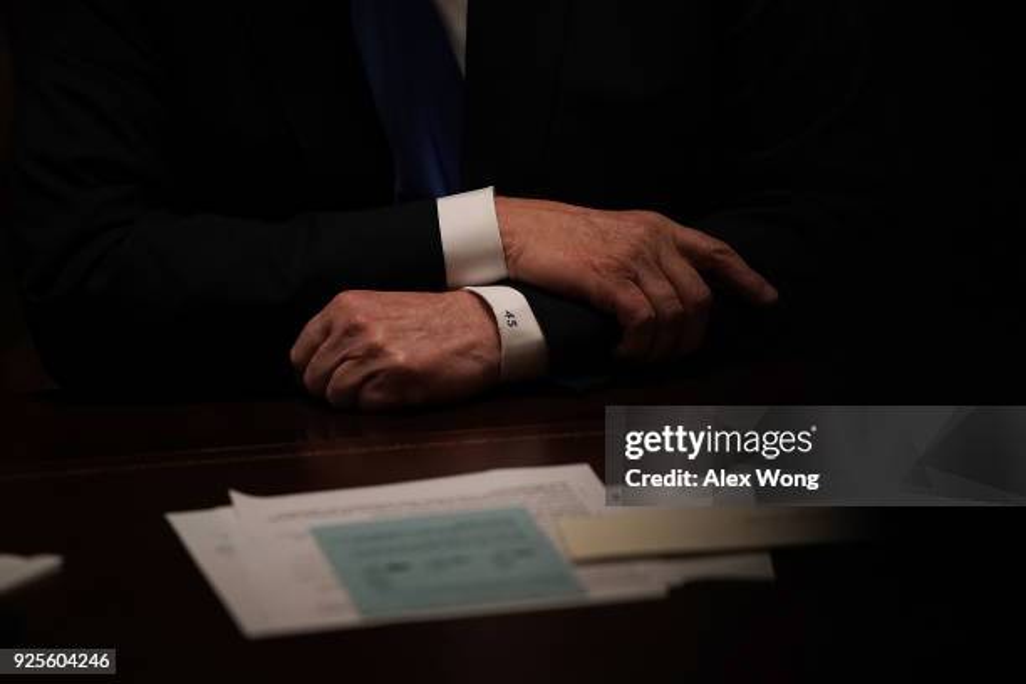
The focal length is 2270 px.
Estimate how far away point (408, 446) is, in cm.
165.3
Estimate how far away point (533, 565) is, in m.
1.44
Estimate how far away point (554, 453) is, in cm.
162.6
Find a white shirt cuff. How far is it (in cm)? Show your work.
Position in the image: (471, 238)
Edges: (465, 193), (478, 284)
Size in the image = √((478 - 465)² + (284 - 193)²) = 92 px
True size ≈ 7.5 cm
Distance = focal length · true size / size in the image = 2270 · 7.5 / 92 = 185.1 cm
